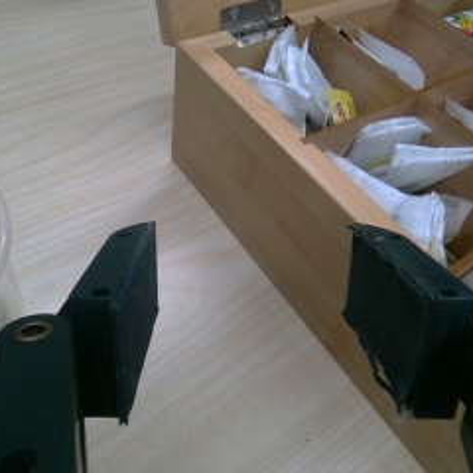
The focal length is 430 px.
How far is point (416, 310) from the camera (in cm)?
7.6
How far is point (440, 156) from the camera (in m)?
0.17
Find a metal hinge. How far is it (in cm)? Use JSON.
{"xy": [255, 22], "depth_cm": 21.6}
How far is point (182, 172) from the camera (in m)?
0.25
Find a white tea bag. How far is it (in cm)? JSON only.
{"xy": [422, 164], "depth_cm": 17.2}
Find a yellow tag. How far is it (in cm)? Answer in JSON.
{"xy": [339, 97], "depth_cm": 20.4}
